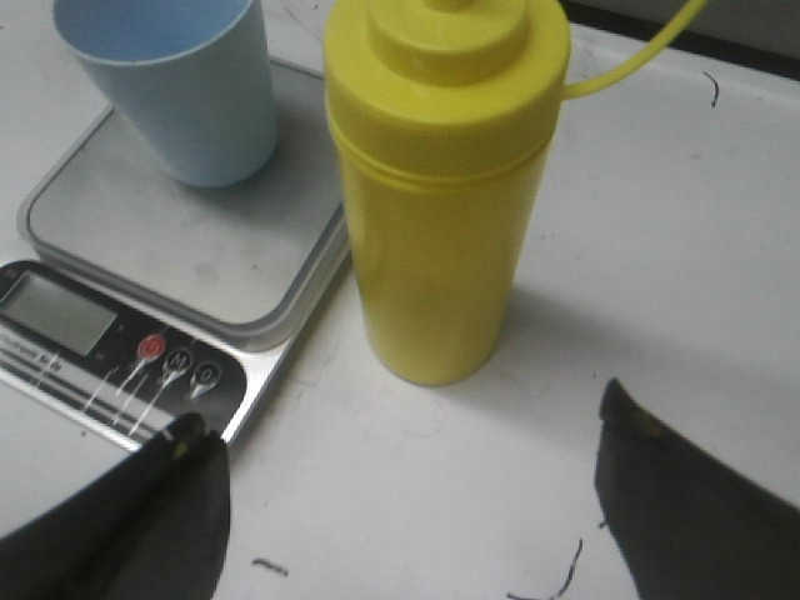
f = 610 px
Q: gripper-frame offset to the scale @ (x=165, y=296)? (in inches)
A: left 4.1, down 1.1 and forward 5.9
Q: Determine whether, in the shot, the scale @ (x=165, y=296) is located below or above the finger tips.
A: Above
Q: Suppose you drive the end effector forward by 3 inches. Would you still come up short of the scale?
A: Yes
